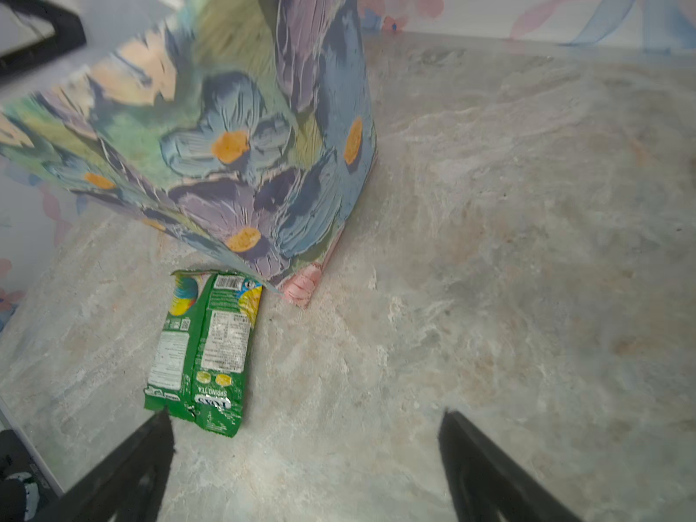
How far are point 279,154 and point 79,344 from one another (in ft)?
1.416

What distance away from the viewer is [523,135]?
14.20 inches

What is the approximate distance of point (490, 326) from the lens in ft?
0.986

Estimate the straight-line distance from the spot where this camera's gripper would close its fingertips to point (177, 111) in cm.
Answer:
13.4

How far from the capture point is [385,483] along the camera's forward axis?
0.268 metres

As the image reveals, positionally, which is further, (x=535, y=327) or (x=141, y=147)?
(x=535, y=327)

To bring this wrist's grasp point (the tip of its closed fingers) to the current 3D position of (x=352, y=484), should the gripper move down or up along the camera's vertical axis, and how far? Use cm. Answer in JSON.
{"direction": "down", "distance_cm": 14.2}

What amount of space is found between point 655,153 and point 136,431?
1.503ft

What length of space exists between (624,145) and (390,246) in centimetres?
24.7

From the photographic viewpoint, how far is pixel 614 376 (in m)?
0.276

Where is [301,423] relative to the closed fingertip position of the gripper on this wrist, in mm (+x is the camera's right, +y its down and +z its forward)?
(-35, 105, 202)

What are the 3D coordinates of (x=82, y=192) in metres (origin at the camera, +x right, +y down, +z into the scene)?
(-0.192, -0.047, 0.186)

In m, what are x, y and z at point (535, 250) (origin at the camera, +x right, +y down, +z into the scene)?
(0.181, -0.010, 0.318)

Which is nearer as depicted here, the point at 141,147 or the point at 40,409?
the point at 141,147

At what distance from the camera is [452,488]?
0.095 m

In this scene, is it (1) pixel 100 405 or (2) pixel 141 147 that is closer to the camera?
(2) pixel 141 147

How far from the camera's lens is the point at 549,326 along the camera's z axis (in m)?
0.294

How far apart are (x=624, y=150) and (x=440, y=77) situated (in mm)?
210

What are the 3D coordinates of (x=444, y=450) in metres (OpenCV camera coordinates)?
(0.031, 0.059, 0.102)

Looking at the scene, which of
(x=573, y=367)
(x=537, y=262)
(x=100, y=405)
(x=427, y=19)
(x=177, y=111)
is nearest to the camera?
(x=177, y=111)

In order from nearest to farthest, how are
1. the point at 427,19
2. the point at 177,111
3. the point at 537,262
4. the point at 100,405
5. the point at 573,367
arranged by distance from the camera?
the point at 177,111
the point at 573,367
the point at 537,262
the point at 100,405
the point at 427,19

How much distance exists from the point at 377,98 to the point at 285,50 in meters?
0.307

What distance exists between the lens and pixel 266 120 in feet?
0.507

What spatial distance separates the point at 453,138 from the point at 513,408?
27.7cm

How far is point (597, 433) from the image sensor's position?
264 mm

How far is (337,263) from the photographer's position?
13.64 inches

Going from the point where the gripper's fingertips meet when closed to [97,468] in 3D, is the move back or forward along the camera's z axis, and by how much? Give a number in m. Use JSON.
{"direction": "back", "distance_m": 0.037}
